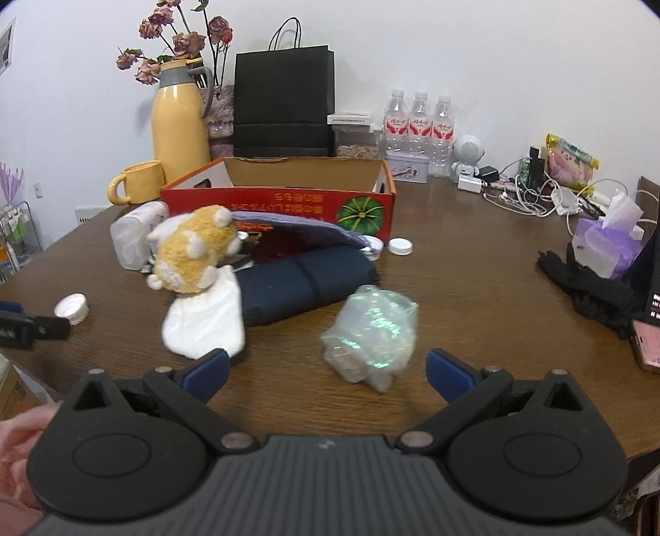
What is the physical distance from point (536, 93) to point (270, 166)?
75.8 centimetres

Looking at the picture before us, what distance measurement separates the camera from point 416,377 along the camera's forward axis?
0.714 ft

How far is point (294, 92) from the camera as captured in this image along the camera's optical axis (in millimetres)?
648

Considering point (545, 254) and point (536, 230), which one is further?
point (536, 230)

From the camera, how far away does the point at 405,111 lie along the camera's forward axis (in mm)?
709

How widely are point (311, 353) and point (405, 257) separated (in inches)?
7.49

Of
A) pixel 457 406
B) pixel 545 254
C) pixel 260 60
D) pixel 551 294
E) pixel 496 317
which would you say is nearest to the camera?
pixel 457 406

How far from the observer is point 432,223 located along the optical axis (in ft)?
1.559

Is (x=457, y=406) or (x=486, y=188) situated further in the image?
(x=486, y=188)

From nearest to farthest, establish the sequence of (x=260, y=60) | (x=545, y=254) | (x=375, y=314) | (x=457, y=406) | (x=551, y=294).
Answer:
(x=457, y=406) < (x=375, y=314) < (x=551, y=294) < (x=545, y=254) < (x=260, y=60)

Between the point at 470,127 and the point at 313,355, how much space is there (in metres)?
0.775

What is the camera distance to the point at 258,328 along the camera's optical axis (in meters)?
0.261

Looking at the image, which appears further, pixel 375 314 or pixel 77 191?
pixel 77 191

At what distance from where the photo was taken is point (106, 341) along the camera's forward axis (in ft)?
0.759

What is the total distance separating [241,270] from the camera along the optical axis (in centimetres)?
28.7

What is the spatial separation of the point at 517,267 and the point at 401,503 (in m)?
0.408

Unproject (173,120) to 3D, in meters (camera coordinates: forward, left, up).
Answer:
(0.560, 0.349, 0.346)

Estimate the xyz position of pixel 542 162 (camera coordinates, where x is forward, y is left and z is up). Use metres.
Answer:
(0.666, -0.592, 0.314)

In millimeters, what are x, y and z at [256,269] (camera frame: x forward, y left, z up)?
(287, 69, 5)

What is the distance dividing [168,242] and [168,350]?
3.74 inches

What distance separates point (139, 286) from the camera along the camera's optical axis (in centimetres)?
30.7

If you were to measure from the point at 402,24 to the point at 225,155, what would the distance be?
1.983 feet

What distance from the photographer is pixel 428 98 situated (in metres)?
0.693
